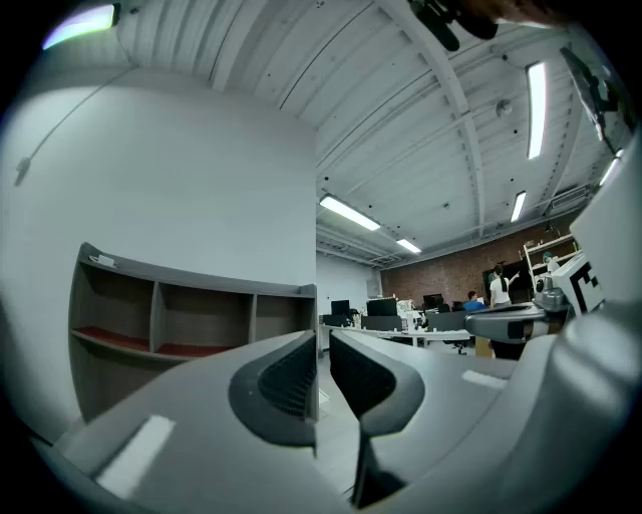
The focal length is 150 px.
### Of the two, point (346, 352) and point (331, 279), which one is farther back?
point (331, 279)

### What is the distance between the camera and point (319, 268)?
14.4 feet

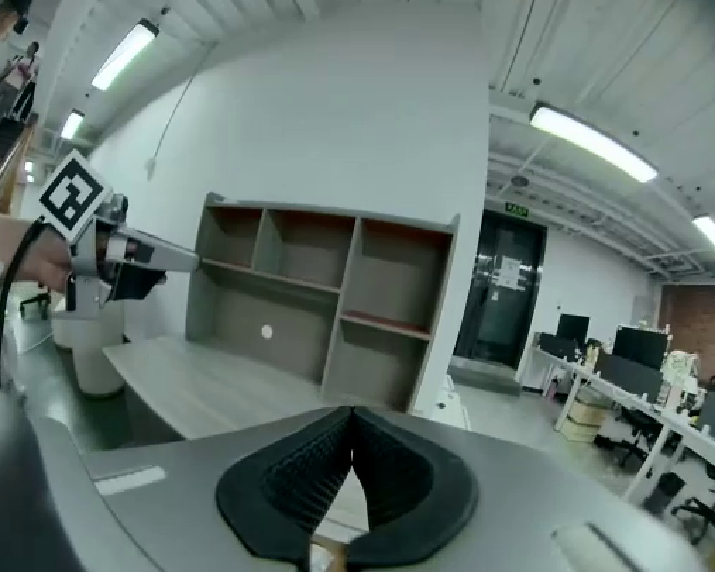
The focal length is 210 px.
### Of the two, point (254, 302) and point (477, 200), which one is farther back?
point (254, 302)

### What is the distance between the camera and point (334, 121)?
2.4 feet

